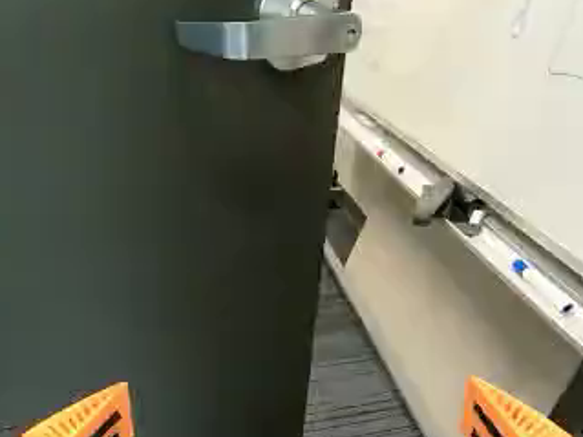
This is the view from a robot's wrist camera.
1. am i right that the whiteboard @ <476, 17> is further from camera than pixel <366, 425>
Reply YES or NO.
NO.
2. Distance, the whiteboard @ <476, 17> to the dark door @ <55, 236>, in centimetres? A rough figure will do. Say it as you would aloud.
Seventy-four centimetres.
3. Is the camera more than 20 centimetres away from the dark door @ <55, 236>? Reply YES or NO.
YES.
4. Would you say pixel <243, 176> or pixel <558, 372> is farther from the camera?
Pixel <558, 372>.
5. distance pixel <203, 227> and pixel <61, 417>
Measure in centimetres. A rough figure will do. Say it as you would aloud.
Twenty-nine centimetres.
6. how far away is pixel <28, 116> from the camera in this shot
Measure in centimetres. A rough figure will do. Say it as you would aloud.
Thirty centimetres.
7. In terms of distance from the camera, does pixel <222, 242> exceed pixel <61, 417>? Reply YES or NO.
YES.
